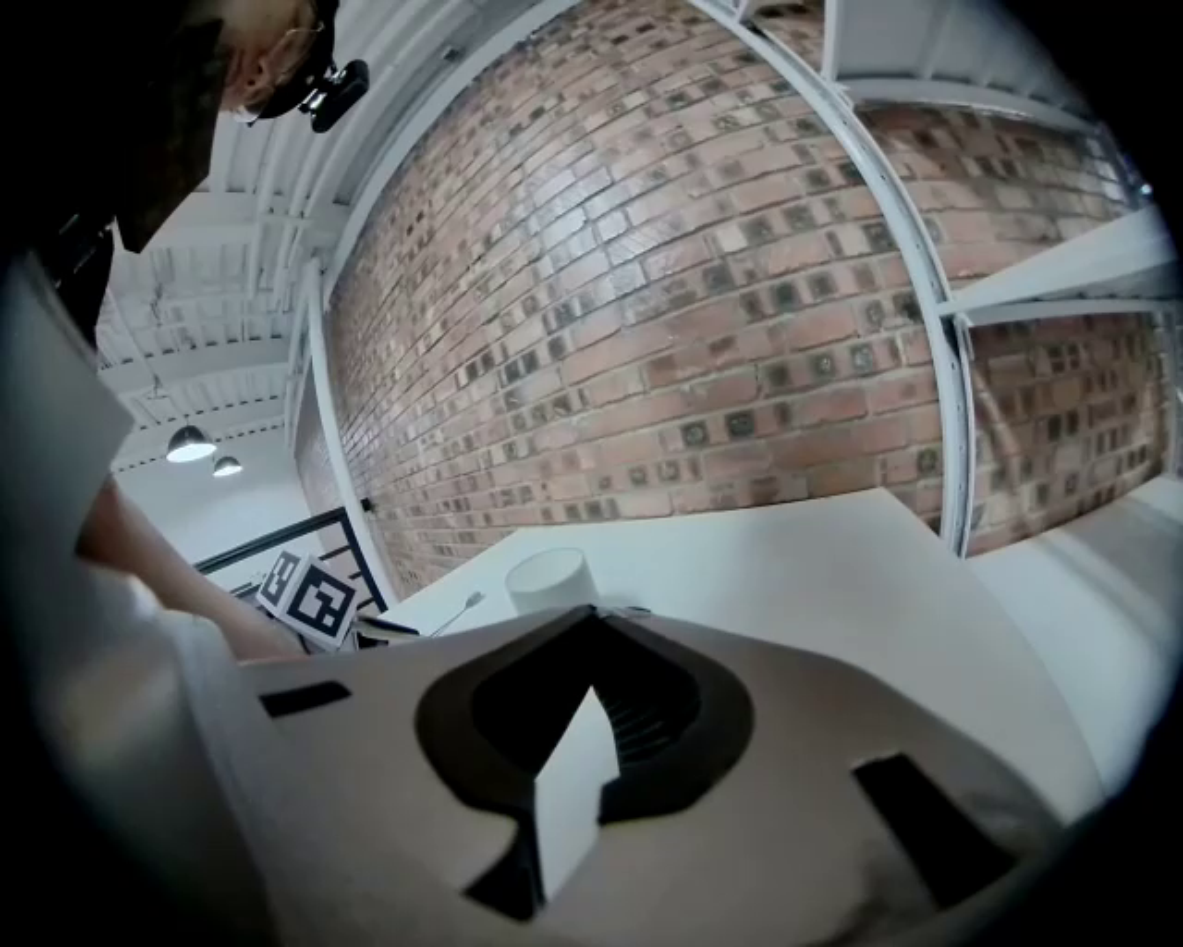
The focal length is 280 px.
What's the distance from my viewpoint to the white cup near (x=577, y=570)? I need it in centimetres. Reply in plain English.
The estimated depth of the white cup near (x=577, y=570) from the camera is 24.3 centimetres.
